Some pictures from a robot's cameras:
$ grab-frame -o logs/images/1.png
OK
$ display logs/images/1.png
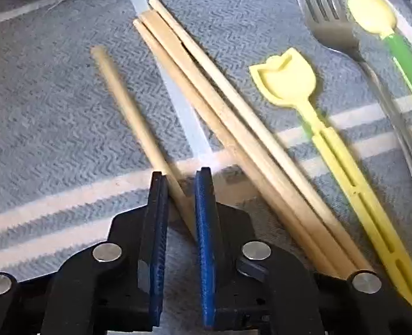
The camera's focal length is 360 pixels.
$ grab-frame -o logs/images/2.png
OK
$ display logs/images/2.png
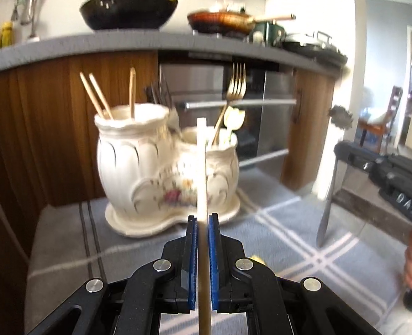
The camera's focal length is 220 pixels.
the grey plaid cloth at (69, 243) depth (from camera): 24 centimetres.
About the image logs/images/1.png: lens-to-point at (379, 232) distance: 12 centimetres.
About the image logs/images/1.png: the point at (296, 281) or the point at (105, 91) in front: The point at (296, 281).
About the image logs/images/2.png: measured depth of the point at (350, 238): 26 centimetres.
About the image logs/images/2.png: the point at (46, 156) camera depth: 41 centimetres.
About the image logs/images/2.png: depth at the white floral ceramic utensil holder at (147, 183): 22 centimetres.
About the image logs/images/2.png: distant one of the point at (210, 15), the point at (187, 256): The point at (210, 15).
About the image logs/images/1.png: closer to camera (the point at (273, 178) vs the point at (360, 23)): The point at (273, 178).
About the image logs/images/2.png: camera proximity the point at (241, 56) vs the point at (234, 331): The point at (234, 331).
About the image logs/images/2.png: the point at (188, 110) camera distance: 58 centimetres.
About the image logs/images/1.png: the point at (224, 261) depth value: 9 centimetres.
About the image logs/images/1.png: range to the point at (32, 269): 12 centimetres.
